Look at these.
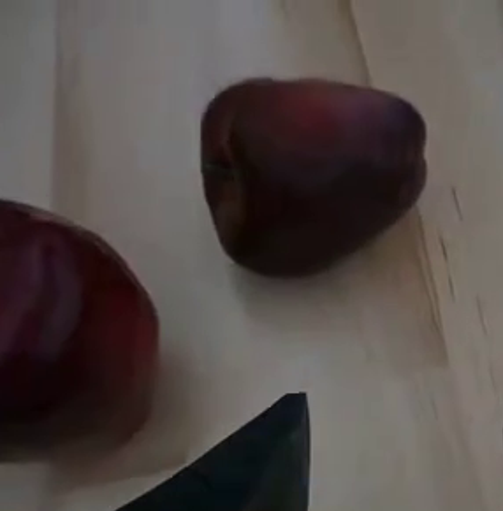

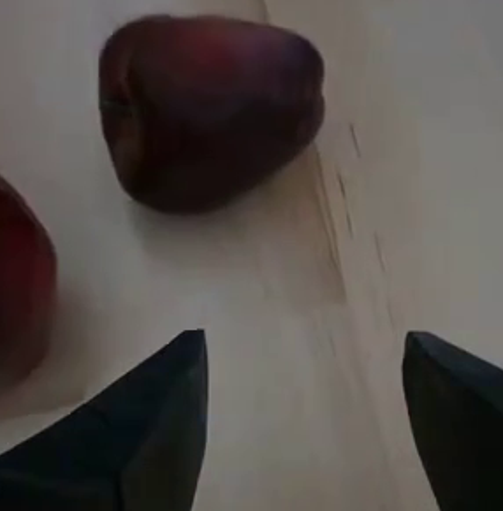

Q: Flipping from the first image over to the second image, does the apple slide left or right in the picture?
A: left
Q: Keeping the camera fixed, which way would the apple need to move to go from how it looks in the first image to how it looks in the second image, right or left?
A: left
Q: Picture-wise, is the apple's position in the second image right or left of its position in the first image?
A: left
